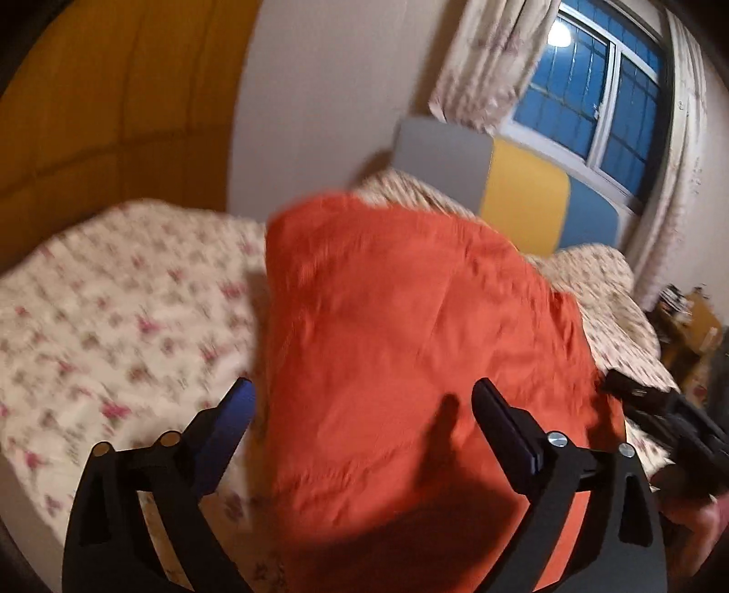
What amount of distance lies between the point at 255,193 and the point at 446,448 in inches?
67.64

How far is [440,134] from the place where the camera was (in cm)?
92.5

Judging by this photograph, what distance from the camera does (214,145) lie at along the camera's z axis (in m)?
1.191

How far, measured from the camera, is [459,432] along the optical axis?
0.119 metres

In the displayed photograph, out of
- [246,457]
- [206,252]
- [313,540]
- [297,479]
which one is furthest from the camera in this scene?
[206,252]

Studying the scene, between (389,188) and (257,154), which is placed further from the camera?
(257,154)

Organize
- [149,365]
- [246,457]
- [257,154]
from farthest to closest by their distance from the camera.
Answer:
1. [257,154]
2. [149,365]
3. [246,457]

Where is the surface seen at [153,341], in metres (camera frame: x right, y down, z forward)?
(-0.225, 0.038, 0.237)

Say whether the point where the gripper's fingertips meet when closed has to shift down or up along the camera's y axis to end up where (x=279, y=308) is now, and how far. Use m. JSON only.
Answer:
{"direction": "up", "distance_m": 0.033}

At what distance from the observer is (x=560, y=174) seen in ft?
2.983

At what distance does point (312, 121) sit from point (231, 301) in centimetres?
132.0

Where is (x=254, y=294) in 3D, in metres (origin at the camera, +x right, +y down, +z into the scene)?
(-0.137, -0.014, 0.333)

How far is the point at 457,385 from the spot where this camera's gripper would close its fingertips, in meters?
0.048

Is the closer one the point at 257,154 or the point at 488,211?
the point at 488,211

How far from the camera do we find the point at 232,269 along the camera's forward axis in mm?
368

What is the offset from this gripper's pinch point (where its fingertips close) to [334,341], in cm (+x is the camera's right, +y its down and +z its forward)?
(-1.7, -1.5, 2.5)

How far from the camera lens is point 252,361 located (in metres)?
0.250

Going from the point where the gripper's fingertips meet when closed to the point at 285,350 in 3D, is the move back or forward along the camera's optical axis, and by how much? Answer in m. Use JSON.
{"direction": "forward", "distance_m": 0.037}

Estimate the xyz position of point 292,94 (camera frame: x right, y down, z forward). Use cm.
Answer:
(-38.3, -111.8, 114.8)

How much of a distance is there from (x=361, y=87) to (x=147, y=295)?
1.348m

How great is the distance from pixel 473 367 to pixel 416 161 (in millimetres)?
1018

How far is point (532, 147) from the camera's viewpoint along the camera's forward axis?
1.099m

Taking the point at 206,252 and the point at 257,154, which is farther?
the point at 257,154

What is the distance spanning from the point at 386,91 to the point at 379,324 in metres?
1.395

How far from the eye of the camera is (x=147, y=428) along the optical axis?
16.4 centimetres

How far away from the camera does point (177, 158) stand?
37.82 inches

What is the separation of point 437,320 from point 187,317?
0.893 ft
